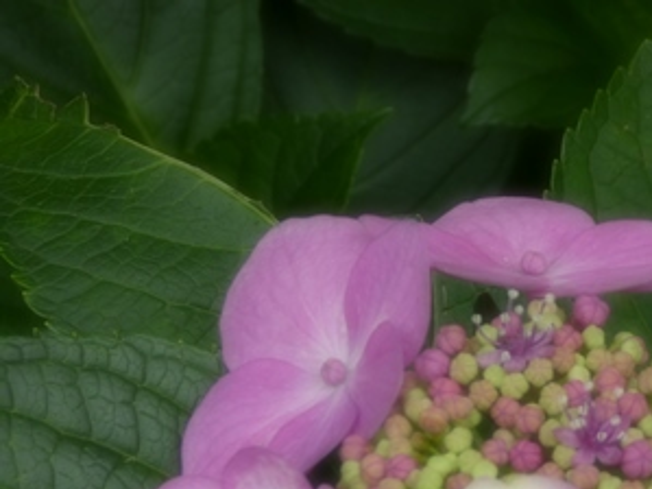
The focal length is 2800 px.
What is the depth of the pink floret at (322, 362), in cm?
44.3
